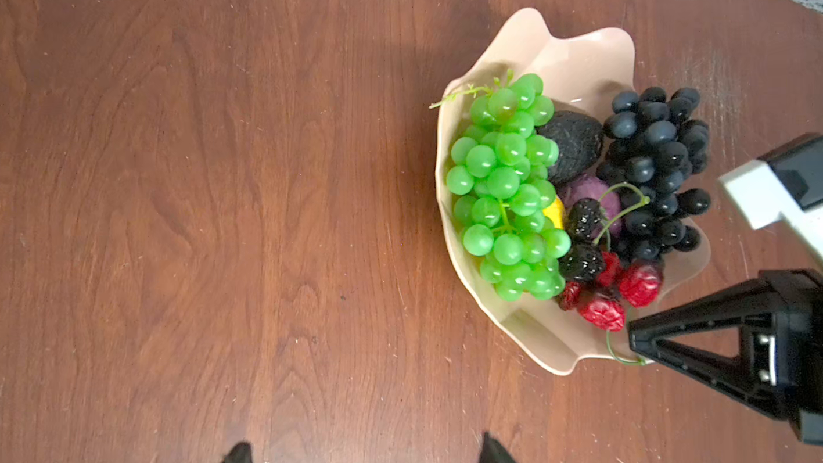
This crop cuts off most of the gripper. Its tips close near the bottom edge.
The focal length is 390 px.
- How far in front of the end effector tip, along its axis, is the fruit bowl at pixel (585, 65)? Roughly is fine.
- 28 cm.
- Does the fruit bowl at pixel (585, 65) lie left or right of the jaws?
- Right.
